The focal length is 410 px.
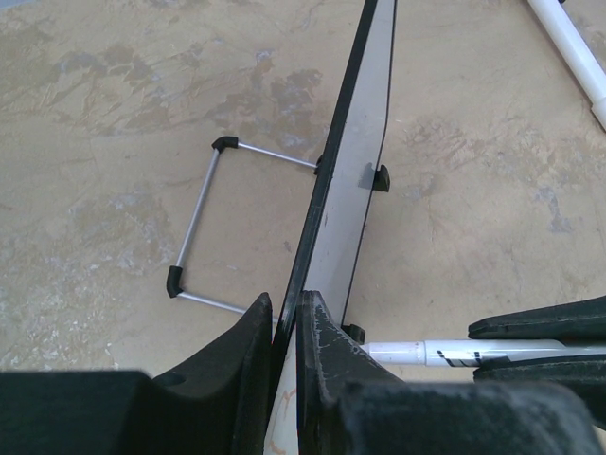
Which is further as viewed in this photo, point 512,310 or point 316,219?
point 512,310

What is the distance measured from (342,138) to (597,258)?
1.349 ft

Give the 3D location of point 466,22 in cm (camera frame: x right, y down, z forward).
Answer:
(20.2, -25.3, 49.6)

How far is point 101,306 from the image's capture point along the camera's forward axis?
33.2 centimetres

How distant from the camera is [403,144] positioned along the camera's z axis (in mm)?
427

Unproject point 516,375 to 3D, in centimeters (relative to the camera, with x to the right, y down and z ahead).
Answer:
(7.3, 5.1, 13.5)

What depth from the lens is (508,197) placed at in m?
0.432

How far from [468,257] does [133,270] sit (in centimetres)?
31.4

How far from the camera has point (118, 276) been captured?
13.44 inches

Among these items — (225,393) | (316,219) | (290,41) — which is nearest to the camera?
(225,393)

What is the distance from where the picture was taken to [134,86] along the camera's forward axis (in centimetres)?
39.3

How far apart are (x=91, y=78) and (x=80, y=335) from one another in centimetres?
23.6

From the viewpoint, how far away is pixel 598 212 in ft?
1.471

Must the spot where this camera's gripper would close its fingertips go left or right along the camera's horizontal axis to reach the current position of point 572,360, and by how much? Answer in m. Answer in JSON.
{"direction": "right", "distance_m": 0.094}

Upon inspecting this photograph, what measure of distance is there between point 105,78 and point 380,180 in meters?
0.280

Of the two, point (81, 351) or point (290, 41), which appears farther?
point (290, 41)

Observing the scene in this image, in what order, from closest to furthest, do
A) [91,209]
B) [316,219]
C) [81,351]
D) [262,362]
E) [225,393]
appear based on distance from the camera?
[225,393], [262,362], [316,219], [81,351], [91,209]

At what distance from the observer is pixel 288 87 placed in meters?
0.422

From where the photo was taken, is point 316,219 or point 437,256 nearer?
point 316,219

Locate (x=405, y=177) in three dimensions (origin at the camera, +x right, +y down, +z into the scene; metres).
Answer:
(0.106, -0.051, 0.417)

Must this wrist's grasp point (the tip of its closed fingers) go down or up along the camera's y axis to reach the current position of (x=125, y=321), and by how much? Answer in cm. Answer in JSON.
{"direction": "down", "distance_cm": 5.1}

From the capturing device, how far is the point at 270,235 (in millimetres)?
374

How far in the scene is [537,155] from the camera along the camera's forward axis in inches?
17.93

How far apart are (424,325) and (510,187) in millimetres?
187

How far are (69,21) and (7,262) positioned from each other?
0.241 meters

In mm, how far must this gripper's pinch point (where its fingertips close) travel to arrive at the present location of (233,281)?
217

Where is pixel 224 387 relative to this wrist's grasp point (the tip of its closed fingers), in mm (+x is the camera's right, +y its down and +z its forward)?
(-8, 0, -83)
